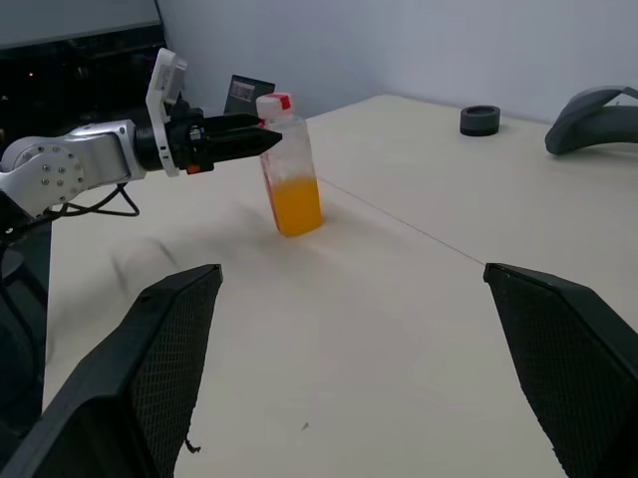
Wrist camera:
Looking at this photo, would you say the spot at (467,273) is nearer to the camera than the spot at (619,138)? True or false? True.
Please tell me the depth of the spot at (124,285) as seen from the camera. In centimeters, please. Somewhere near 40.6 cm.
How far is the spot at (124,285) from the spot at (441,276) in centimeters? 31.7 cm or so.
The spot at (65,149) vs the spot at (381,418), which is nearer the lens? The spot at (381,418) is closest.
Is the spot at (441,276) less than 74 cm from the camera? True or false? True.
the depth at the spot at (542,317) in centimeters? Its depth is about 7.8 cm.
